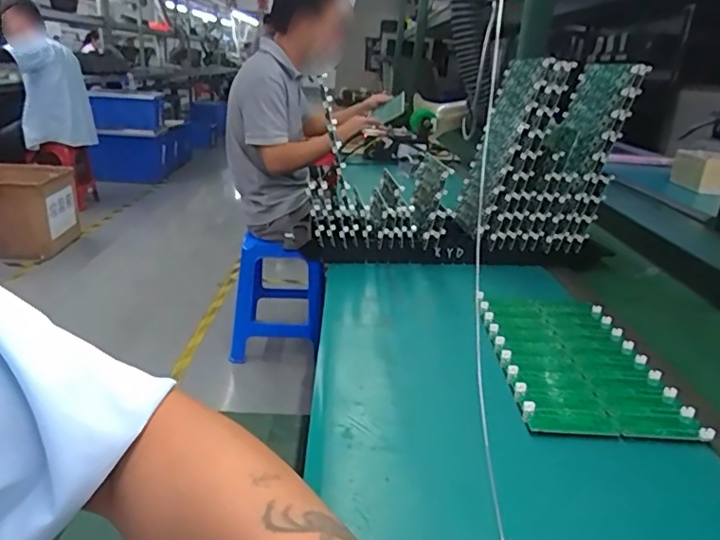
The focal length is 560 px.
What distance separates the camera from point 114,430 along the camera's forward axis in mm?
273

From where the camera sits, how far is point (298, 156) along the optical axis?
1.720 meters

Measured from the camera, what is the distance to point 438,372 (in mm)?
510

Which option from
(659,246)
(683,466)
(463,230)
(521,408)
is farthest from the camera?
(659,246)

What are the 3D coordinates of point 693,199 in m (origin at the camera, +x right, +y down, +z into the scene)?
(0.827, -0.175, 1.379)

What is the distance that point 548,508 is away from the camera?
0.355m

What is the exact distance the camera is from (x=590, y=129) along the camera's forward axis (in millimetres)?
750

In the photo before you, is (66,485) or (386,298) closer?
(66,485)

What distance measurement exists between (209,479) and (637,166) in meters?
1.854

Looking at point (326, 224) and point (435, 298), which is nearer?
point (435, 298)

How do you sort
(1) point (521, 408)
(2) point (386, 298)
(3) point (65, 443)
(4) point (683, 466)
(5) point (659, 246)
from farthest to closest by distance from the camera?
(5) point (659, 246), (2) point (386, 298), (1) point (521, 408), (4) point (683, 466), (3) point (65, 443)

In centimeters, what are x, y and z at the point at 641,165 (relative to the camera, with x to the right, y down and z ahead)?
(89.1, -33.1, 175.9)

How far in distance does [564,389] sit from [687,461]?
0.104 metres

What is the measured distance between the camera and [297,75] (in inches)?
67.14

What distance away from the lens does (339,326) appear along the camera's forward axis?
597mm

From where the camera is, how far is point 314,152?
1.737 meters

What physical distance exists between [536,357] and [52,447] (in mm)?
407

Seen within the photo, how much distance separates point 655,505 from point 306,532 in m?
0.270

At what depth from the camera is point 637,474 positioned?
15.25 inches

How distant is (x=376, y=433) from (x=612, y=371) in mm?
223

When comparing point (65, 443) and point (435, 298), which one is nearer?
point (65, 443)

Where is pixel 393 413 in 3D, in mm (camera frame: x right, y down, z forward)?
(31, 133, 516)

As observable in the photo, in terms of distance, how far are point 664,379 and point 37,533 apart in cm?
48.7
